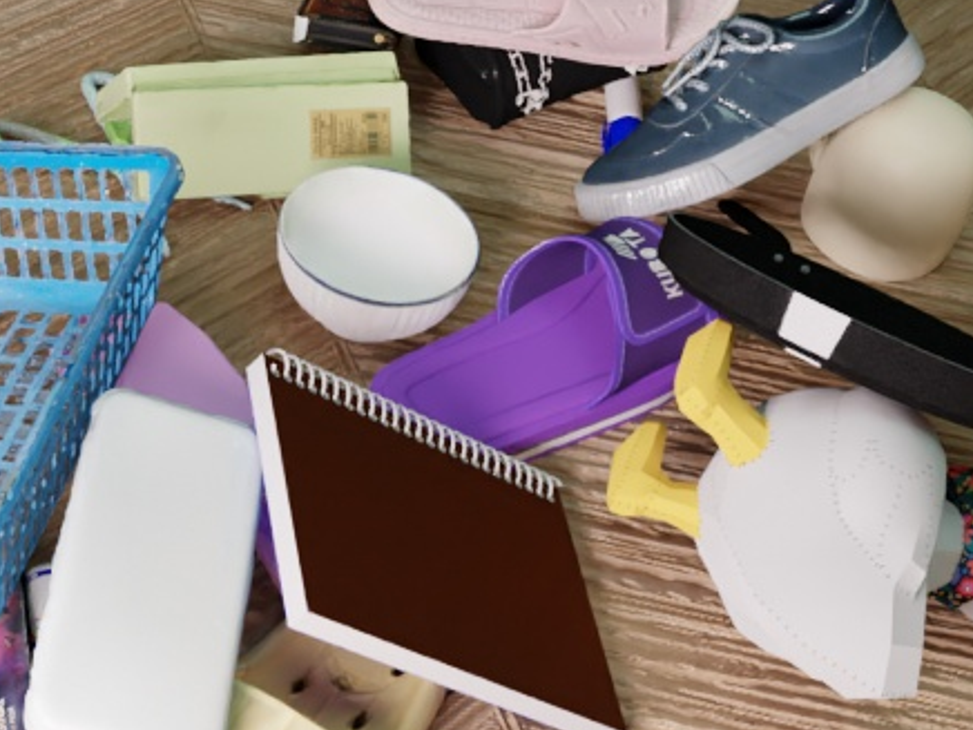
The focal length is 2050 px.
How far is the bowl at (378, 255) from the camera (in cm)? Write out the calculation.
Opposite edges: (276, 254), (479, 254)
True span across the line of sight ≈ 11.9 cm
Span in pixels = 479 − 276 = 203 px
Distance = focal length × true span ÷ span in pixels = 2050 × 11.9 ÷ 203 = 120.2 cm
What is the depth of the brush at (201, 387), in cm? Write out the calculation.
Opposite edges: (118, 379), (274, 574)
True span across the line of sight ≈ 13.3 cm
Span in pixels = √((274 − 118)² + (574 − 379)²) = 250 px
Distance = focal length × true span ÷ span in pixels = 2050 × 13.3 ÷ 250 = 109.1 cm
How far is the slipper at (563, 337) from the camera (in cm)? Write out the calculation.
Opposite edges: (426, 416), (661, 227)
True span across the line of sight ≈ 17.3 cm
Span in pixels = √((661 − 426)² + (416 − 227)²) = 302 px
Distance = focal length × true span ÷ span in pixels = 2050 × 17.3 ÷ 302 = 117.4 cm
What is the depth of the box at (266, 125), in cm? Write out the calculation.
Opposite edges: (103, 135), (410, 115)
True span across the line of sight ≈ 19.4 cm
Span in pixels = √((410 − 103)² + (135 − 115)²) = 308 px
Distance = focal length × true span ÷ span in pixels = 2050 × 19.4 ÷ 308 = 129.1 cm
